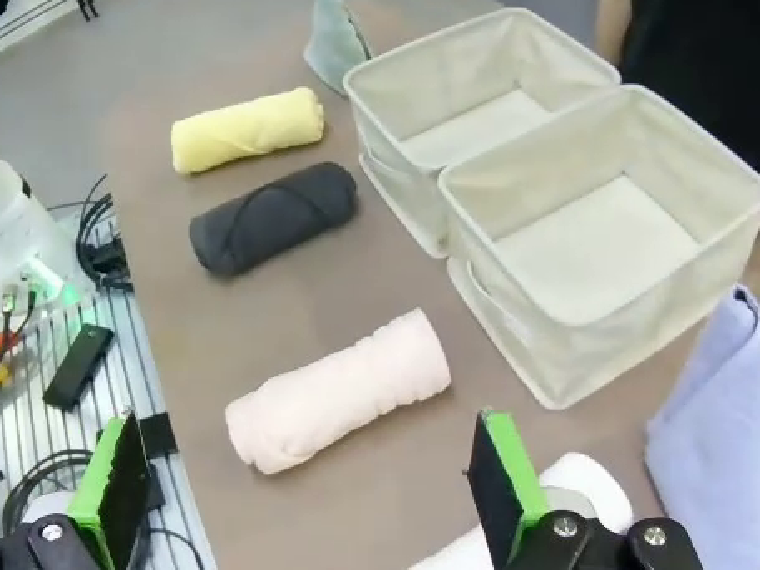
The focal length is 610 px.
Can I get the width of the grey roll at pixel 296,208? Answer in inches. Return JSON.
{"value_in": 3.2}
I'm curious how long the pink towel at pixel 303,409 is. Answer in inches. Return JSON.
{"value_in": 8.3}
From the image, estimate how long the grey roll at pixel 296,208 really is. Answer in inches. Return JSON.
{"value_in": 8.3}
Any idea how wide the pink towel at pixel 303,409 is? Answer in inches. Return JSON.
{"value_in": 2.9}
The grey roll at pixel 296,208 or the pink towel at pixel 303,409, which one's closer? Return JSON.
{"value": "pink towel"}
